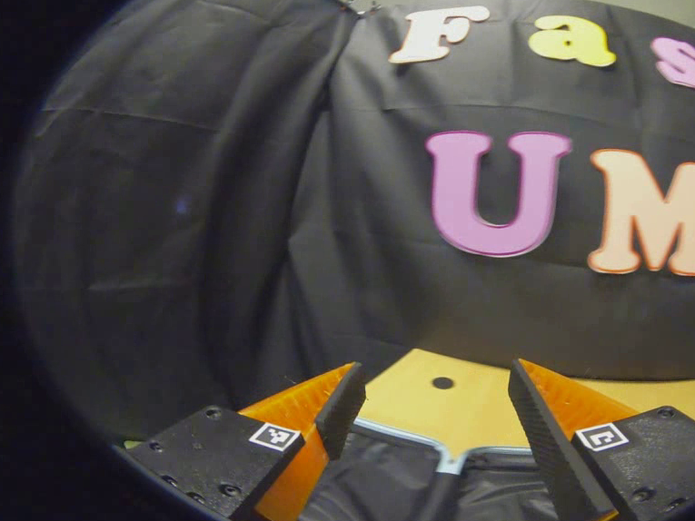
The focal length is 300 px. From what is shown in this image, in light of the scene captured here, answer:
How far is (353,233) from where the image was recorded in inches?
29.44

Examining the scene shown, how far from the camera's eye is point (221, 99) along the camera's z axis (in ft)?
1.875

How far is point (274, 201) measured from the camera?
0.736 meters

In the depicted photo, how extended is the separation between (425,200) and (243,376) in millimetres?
723

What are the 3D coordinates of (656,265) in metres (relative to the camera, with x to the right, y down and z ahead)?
(0.594, 0.026, 0.328)

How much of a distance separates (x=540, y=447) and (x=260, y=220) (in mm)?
742

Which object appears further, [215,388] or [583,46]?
[215,388]

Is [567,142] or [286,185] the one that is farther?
[286,185]

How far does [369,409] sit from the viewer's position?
48.8 centimetres

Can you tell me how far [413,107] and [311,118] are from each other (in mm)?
295

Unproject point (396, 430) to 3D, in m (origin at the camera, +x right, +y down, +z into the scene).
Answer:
(0.049, 0.284, 0.357)

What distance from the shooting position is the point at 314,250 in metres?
0.781

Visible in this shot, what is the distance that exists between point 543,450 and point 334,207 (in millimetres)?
747

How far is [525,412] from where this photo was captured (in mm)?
91

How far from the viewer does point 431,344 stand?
0.683 m

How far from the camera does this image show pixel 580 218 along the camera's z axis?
42.0cm

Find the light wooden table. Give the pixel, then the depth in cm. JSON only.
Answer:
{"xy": [475, 408], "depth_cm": 45.8}
